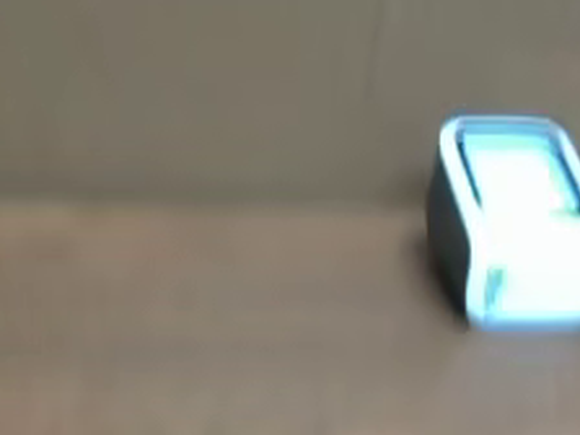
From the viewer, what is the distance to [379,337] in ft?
1.766

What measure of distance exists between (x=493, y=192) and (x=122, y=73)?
0.275 metres

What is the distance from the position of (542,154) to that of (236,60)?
0.221 metres

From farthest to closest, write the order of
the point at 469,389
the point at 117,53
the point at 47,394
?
the point at 117,53 > the point at 469,389 > the point at 47,394

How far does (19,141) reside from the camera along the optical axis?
2.105 feet

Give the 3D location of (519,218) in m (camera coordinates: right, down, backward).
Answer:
(0.138, 0.001, -0.553)

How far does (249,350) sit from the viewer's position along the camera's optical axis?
512mm

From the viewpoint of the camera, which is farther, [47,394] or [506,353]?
[506,353]

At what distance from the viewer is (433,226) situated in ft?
2.048

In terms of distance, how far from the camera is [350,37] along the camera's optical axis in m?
0.638

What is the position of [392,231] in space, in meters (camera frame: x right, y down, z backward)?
(0.073, 0.011, -0.657)

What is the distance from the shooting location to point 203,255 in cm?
60.3

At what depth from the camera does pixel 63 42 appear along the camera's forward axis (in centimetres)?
61.0

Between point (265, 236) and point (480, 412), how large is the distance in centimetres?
21.3

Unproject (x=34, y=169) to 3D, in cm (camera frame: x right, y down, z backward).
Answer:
(-20.5, -3.9, -65.4)

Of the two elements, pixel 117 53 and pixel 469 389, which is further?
pixel 117 53

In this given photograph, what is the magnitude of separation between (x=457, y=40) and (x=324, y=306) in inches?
9.05

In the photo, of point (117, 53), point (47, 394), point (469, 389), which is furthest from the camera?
point (117, 53)

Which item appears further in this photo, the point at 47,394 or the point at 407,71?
the point at 407,71

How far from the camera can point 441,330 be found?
0.554 m

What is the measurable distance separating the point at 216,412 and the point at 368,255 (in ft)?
0.681

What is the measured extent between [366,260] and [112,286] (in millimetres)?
183

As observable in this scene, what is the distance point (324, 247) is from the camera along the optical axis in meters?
0.627
